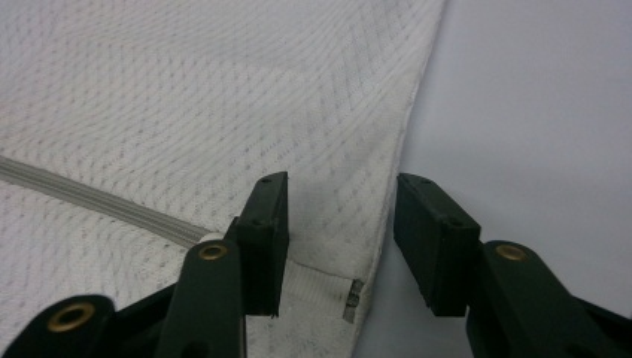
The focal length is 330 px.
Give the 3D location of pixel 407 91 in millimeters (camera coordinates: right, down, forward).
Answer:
(40, -38, 141)

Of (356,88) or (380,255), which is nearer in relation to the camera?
(380,255)

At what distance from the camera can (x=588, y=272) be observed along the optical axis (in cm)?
10.8

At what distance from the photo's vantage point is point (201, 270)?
0.207ft

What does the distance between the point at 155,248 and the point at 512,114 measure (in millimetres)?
148

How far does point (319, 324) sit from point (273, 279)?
30 mm

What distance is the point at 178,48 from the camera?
0.547 ft

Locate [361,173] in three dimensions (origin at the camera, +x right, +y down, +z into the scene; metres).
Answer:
(0.016, -0.002, 0.114)

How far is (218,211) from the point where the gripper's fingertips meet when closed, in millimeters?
46

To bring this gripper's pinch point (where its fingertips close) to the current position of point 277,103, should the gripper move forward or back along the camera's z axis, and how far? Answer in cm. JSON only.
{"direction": "forward", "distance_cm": 3.6}

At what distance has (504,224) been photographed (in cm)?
11.7

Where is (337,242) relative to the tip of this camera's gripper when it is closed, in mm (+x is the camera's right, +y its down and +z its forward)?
(-2, 13, -12)

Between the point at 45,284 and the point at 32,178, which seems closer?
the point at 45,284

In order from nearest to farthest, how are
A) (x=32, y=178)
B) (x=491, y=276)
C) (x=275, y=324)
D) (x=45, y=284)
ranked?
(x=491, y=276)
(x=275, y=324)
(x=45, y=284)
(x=32, y=178)

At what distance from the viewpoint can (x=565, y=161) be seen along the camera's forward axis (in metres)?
0.122

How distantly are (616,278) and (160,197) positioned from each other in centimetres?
16.3

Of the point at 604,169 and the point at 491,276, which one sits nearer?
the point at 491,276

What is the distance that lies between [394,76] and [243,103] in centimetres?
7.0

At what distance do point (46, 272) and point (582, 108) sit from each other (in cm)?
21.4

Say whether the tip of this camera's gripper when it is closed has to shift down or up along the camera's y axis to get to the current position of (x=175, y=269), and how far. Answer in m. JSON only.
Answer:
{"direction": "down", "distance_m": 0.024}

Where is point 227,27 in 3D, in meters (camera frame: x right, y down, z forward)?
(-0.047, -0.081, 0.174)

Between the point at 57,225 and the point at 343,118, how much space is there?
12.4 centimetres

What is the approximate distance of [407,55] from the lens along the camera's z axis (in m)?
0.149

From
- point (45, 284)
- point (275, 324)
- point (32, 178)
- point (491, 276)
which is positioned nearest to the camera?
point (491, 276)

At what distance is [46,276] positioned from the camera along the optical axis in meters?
0.116

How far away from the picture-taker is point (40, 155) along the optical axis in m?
0.147

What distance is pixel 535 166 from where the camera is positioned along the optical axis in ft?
0.403
